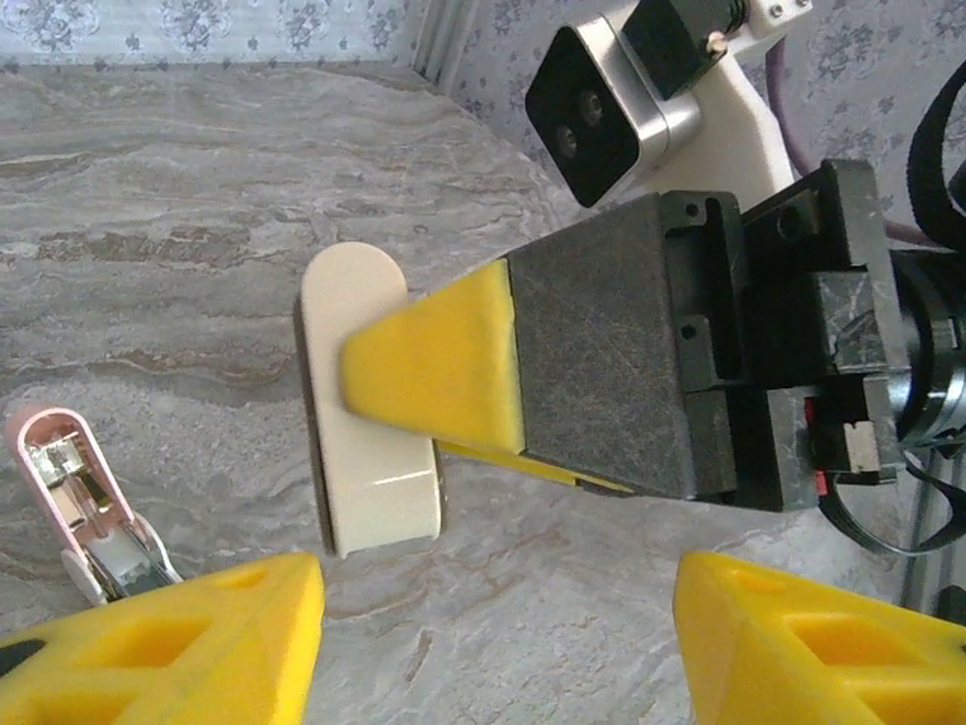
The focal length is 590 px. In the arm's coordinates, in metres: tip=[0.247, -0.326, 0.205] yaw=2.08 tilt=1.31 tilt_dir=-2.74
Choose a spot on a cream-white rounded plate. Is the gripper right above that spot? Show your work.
Cream-white rounded plate: at (370, 499)
Where the gripper would land: below the image
Gap right in the image: about -0.020 m
Gap up in the image: about 0.023 m
Image right, in the arm's axes = (cos(yaw), sin(yaw)) = (cos(2.08), sin(2.08)) = (-0.487, 0.873)
Image up, in the arm's axes = (-sin(yaw), cos(yaw)) = (-0.873, -0.487)
Move = gap right * image right + gap up * image up = -0.020 * (-0.487, 0.873) + 0.023 * (-0.873, -0.487) = (-0.010, -0.029) m
New position = tip + move = (0.247, -0.326) + (-0.010, -0.029) = (0.237, -0.355) m
Distance to move = sqrt((-0.010)^2 + (-0.029)^2) = 0.031 m
Lined up (within 0.02 m)? 0.031 >= 0.02, so no
